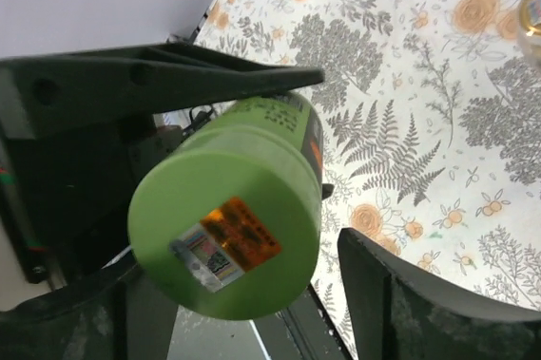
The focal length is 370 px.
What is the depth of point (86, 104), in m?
0.117
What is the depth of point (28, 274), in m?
0.128
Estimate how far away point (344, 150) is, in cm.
45.5
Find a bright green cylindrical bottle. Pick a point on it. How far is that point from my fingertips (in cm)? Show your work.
Where the fingertips would meet: pixel (259, 237), depth ≈ 14.9 cm
Bright green cylindrical bottle: pixel (223, 220), depth ≈ 9.0 cm
Forward = object depth - fingertip depth = 9.0 - 14.9 = -5.9 cm
Right of the fingertips ≈ -0.8 cm
Down from the fingertips ≈ -1.2 cm
Total distance = √(forward² + right² + down²) = √((-5.9)² + (-0.8)² + (-1.2)²) = 6.1 cm
